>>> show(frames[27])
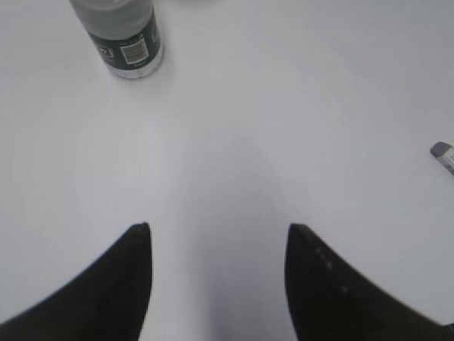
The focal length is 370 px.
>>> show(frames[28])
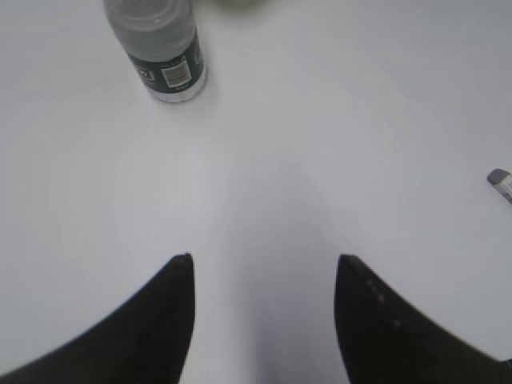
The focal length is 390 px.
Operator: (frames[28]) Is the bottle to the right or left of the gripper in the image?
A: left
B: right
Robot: A
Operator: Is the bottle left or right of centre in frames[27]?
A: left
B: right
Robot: A
